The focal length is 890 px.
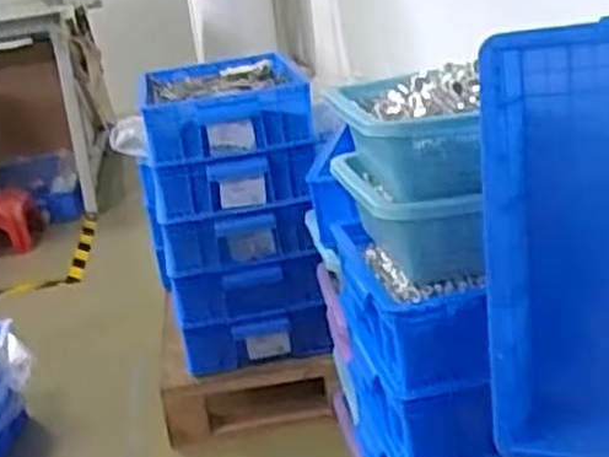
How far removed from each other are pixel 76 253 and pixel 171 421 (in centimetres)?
121.4

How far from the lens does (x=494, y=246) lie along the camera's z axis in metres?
0.861

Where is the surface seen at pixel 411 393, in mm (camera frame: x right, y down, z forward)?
(119, 183, 995)

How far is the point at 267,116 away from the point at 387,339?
68.4 cm

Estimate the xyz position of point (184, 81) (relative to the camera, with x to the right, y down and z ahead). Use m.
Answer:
(-0.240, -0.294, 1.778)

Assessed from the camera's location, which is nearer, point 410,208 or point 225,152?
point 410,208

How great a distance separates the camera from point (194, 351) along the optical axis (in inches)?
66.36

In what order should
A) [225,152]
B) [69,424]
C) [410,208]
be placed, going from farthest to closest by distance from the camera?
1. [69,424]
2. [225,152]
3. [410,208]

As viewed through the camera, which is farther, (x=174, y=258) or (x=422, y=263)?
(x=174, y=258)

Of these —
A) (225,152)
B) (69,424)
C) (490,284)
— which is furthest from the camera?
(69,424)

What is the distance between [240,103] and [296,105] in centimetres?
10.1

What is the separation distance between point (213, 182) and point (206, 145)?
0.238 ft

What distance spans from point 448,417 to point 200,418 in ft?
2.534

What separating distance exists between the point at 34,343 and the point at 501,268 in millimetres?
2047

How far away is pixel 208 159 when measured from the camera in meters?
1.568

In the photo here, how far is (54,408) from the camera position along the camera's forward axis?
1.822m

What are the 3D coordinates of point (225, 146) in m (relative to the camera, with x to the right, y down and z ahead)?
(-0.140, -0.145, 1.577)

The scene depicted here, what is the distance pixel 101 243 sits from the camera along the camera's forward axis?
113.97 inches

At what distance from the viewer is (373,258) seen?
112.9 centimetres

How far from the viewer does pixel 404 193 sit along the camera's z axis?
0.959m

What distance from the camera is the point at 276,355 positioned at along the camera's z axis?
5.593 feet

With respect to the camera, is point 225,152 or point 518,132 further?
point 225,152

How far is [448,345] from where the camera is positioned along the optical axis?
0.954m
